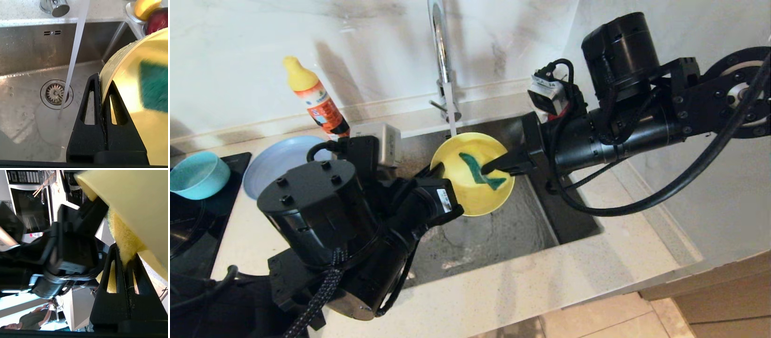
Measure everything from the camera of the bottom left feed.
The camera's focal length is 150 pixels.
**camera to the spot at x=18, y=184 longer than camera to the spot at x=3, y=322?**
no

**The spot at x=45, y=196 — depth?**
1.23 meters

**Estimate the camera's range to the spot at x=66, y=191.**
0.85 meters

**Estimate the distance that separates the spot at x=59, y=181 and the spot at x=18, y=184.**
0.36 meters

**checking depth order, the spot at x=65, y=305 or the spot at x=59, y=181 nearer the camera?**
the spot at x=59, y=181

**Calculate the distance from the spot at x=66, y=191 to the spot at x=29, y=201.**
0.50 meters

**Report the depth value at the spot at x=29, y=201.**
1.23 meters

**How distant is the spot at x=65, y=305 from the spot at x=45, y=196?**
1.18 meters

